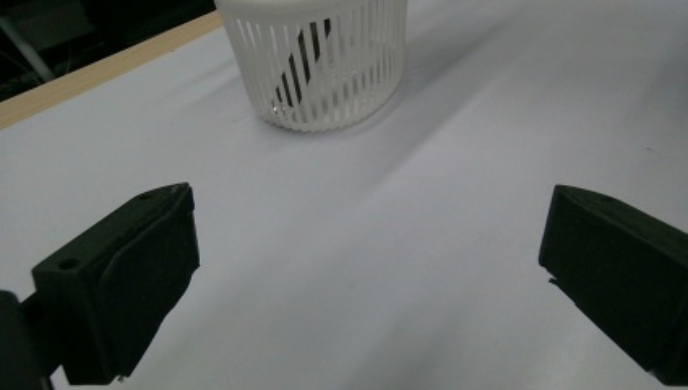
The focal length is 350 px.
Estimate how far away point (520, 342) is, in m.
0.148
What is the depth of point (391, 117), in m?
0.252
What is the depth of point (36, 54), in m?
1.228
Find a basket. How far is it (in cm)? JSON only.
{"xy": [317, 65], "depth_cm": 20.3}
